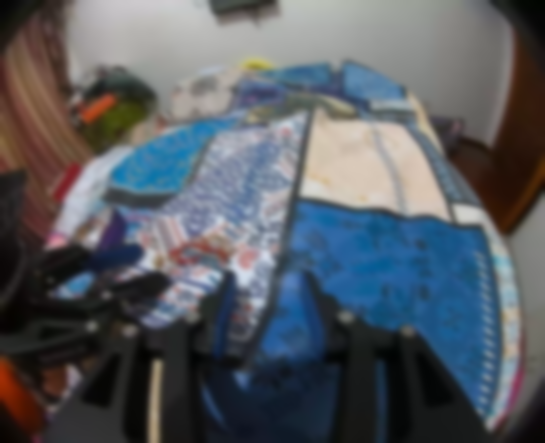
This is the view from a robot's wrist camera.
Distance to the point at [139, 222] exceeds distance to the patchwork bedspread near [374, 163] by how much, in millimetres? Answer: 42
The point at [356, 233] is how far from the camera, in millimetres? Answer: 146
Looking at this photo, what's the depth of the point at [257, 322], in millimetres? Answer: 107
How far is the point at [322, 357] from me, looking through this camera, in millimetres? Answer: 65
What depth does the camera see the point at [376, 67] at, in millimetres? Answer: 956
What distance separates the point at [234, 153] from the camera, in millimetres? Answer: 218
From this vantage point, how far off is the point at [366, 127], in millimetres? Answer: 265
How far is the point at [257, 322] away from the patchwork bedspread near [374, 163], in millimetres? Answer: 207
